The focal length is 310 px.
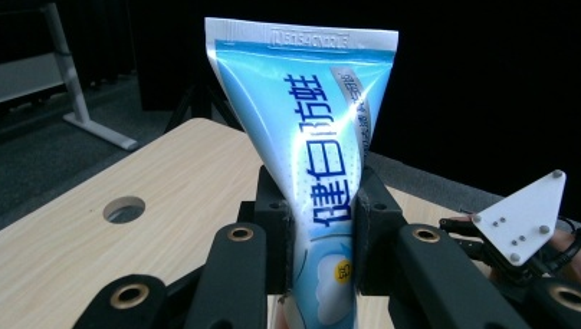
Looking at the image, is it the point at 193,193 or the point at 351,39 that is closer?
the point at 351,39

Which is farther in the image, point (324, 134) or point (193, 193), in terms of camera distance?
point (193, 193)

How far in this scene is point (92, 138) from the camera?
1.561 m

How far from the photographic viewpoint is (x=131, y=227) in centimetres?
37.3

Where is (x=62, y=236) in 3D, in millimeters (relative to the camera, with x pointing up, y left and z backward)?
(-82, 261, -351)

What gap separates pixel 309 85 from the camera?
0.090m

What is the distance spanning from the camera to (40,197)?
1.224 metres

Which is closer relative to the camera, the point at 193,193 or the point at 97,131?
the point at 193,193

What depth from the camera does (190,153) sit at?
50.6 centimetres

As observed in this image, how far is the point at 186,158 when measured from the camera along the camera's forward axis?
0.491m

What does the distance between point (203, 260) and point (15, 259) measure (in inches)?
7.63

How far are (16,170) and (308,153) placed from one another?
1.719 m

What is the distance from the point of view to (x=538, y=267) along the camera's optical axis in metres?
0.271

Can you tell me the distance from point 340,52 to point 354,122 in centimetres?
2.8

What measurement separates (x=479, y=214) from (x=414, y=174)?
1.297m

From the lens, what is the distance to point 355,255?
85 mm

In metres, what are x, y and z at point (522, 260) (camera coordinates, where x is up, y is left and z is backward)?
(-0.080, -0.193, -0.260)

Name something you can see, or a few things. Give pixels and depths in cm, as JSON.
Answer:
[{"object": "tube", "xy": [319, 142], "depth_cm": 8.6}]
